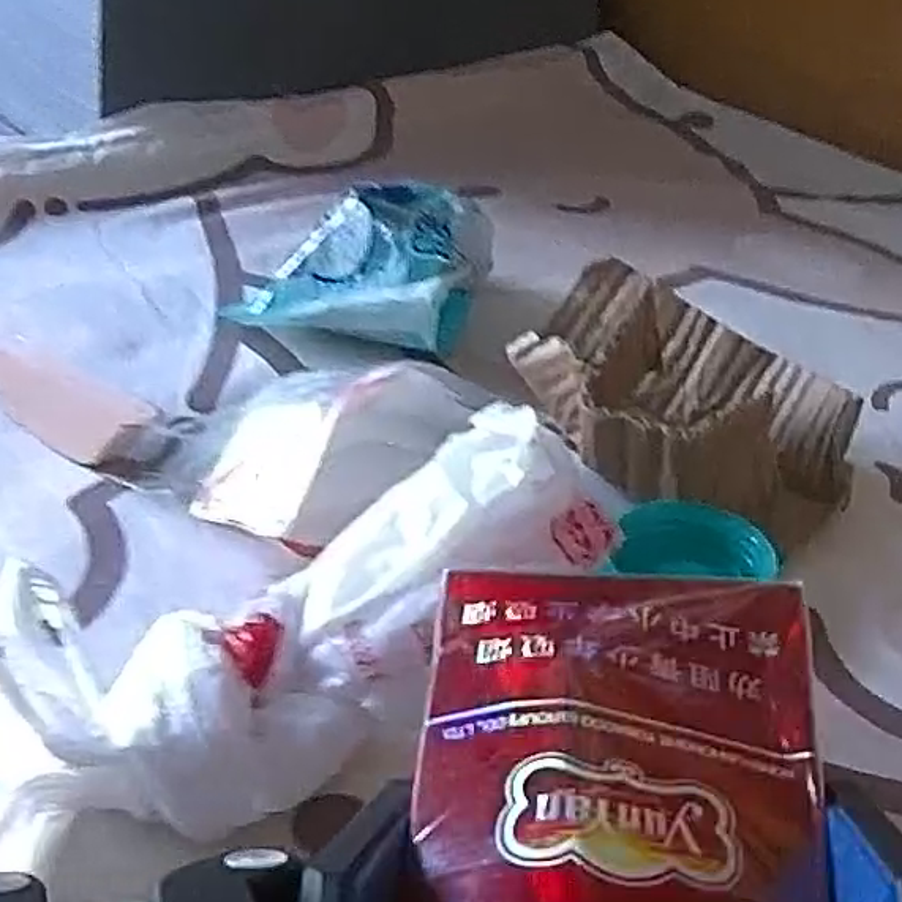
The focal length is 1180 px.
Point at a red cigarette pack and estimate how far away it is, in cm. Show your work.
Position in the image: (618, 803)
Edges: (410, 839), (825, 855)
Size in pixels = √((825 - 410)² + (855 - 839)²) = 415 px
Actual size ≈ 4.6 cm
Depth = focal length · actual size / size in pixels = 1180 · 4.6 / 415 = 13.1 cm
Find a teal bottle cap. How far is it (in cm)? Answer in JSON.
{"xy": [697, 542], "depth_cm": 34.7}
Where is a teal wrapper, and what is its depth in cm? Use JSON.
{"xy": [373, 258], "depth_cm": 40.3}
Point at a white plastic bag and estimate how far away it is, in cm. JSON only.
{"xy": [342, 629], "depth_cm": 25.0}
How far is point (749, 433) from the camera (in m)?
0.360
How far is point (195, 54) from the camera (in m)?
0.543
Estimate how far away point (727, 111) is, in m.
0.693
